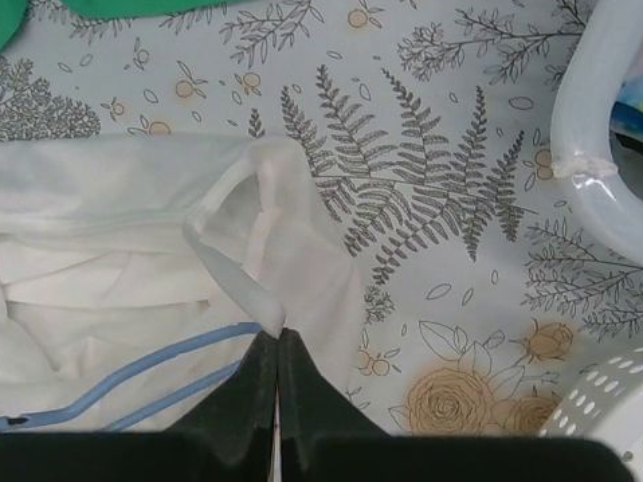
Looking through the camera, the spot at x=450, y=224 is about 251 mm away.
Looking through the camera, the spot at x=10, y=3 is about 248 mm away.
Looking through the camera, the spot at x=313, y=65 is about 252 mm away.
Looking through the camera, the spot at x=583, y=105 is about 142 mm away.
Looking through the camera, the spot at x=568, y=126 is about 142 mm away.
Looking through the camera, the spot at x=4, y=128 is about 267 mm away.
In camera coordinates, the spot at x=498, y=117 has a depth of 246 mm.
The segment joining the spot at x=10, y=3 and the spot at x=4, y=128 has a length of 60 mm.
